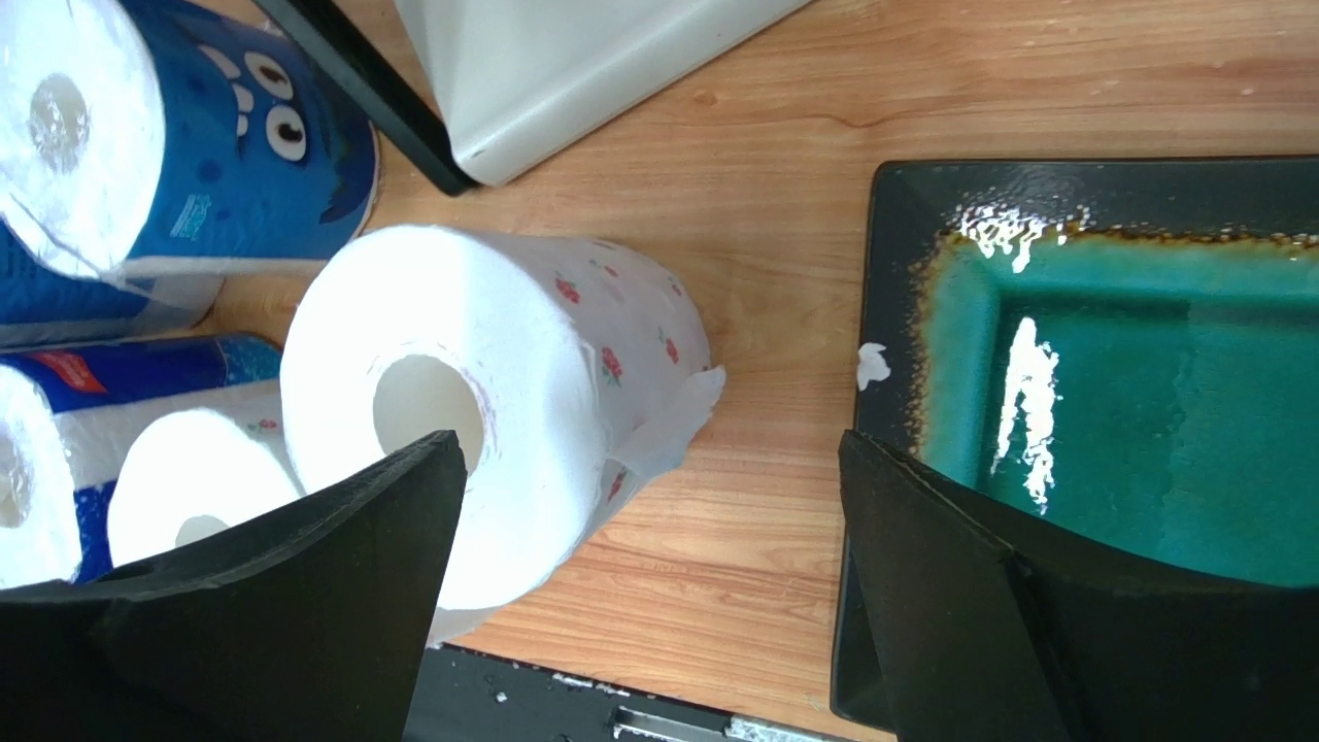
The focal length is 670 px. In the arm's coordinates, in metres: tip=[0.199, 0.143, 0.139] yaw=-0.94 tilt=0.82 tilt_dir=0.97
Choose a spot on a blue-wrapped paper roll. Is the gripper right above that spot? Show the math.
Blue-wrapped paper roll: pixel (85, 395)
Where the gripper would land: (760, 376)
Gap right in the picture ≈ -0.251 m
Gap up in the picture ≈ -0.004 m
Picture right, in the arm's axes = (cos(yaw), sin(yaw)) = (cos(-0.94), sin(-0.94)) = (0.590, -0.808)
Picture up, in the arm's axes = (-sin(yaw), cos(yaw)) = (0.808, 0.590)
Move = gap right * picture right + gap up * picture up = -0.251 * (0.590, -0.808) + (-0.004) * (0.808, 0.590) = (-0.151, 0.200) m
Target = tip + move = (0.199, 0.143) + (-0.151, 0.200) = (0.048, 0.343) m
Distance to move = sqrt((-0.151)^2 + 0.200^2) = 0.251 m
Lined up (within 0.02 m)? 0.251 >= 0.02, so no
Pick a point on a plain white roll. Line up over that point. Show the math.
Plain white roll: pixel (203, 475)
Where the gripper would land: (760, 376)
Gap right in the picture ≈ -0.165 m
Gap up in the picture ≈ -0.026 m
Picture right, in the arm's axes = (cos(yaw), sin(yaw)) = (cos(-0.94), sin(-0.94)) = (0.590, -0.808)
Picture up, in the arm's axes = (-sin(yaw), cos(yaw)) = (0.808, 0.590)
Move = gap right * picture right + gap up * picture up = -0.165 * (0.590, -0.808) + (-0.026) * (0.808, 0.590) = (-0.118, 0.118) m
Target = tip + move = (0.199, 0.143) + (-0.118, 0.118) = (0.081, 0.261) m
Distance to move = sqrt((-0.118)^2 + 0.118^2) = 0.167 m
Lined up to begin with (within 0.02 m)? 0.167 >= 0.02, so no
